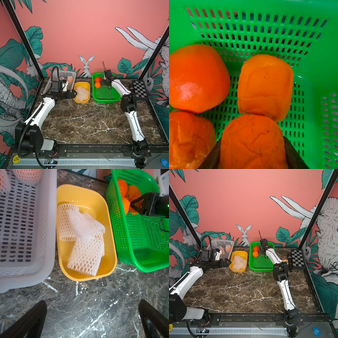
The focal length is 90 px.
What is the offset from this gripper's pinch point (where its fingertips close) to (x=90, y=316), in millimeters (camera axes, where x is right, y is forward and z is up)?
(12, 183, -124)

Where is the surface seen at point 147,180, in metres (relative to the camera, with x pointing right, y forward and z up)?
(0.281, 0.390, 0.301)

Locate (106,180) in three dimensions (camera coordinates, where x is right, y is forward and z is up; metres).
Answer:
(0.107, 0.440, 0.327)

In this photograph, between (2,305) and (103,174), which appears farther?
(103,174)

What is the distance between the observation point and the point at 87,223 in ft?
0.838

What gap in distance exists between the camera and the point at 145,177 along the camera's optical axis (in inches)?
15.11

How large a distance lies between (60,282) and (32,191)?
0.833 feet

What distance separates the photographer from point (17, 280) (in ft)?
0.491

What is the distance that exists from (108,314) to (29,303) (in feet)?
0.746

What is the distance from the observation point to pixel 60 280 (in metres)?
0.269

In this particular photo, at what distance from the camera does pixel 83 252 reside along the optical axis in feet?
0.786

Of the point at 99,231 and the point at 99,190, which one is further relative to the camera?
the point at 99,190

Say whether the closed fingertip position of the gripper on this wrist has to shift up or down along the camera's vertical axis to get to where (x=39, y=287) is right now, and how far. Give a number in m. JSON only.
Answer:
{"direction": "down", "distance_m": 0.032}

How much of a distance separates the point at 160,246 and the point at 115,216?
9.91 inches

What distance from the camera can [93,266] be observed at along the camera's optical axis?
0.226m

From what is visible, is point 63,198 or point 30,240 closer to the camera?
point 30,240

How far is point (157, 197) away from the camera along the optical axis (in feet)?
0.897

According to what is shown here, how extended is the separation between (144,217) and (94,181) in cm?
28.1

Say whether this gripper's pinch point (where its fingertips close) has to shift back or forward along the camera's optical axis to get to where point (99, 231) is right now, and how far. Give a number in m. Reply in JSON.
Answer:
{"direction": "forward", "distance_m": 0.144}

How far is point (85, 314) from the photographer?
27.5cm

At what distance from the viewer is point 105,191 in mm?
399

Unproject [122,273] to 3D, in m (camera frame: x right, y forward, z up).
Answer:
(0.146, 0.352, -0.072)

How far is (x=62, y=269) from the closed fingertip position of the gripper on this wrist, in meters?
0.127

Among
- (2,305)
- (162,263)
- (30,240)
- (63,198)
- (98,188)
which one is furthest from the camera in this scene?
(98,188)

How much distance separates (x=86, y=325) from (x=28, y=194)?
0.380m

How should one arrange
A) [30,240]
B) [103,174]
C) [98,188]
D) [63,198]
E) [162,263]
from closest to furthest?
[30,240] → [63,198] → [162,263] → [98,188] → [103,174]

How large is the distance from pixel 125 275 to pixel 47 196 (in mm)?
337
